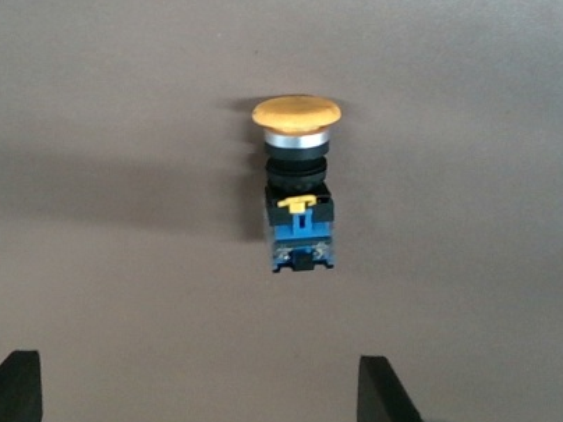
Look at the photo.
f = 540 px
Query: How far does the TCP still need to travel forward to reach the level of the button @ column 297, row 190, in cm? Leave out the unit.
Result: 8.1
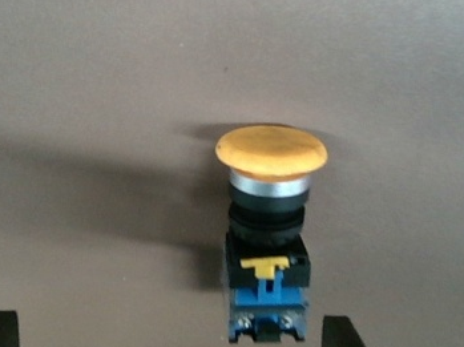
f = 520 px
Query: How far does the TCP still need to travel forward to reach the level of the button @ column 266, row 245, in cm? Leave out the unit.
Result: 2.1
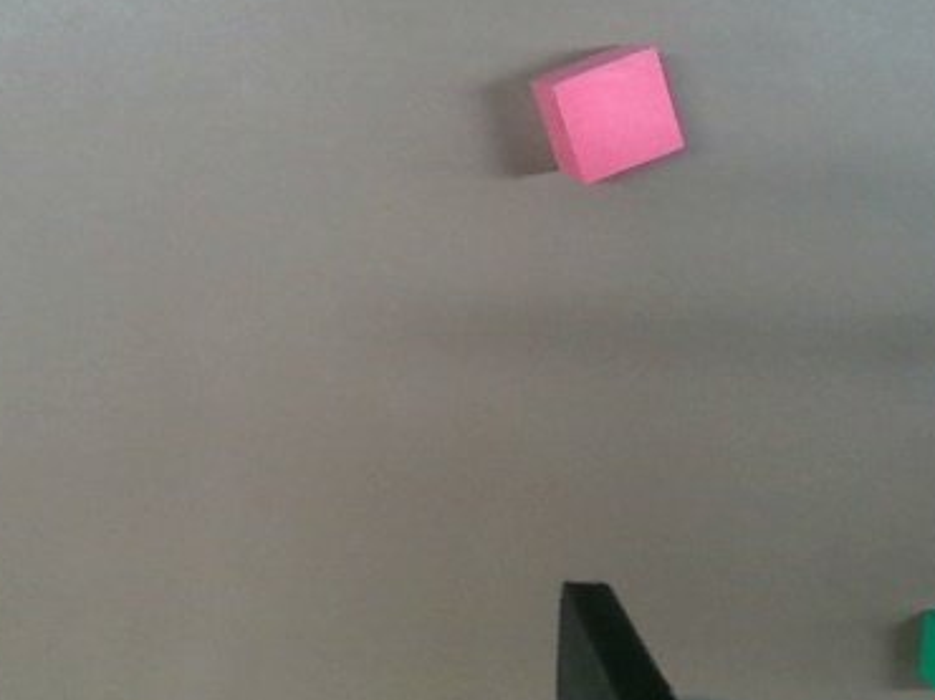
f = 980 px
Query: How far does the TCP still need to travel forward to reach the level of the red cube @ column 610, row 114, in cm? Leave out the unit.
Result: 38.7
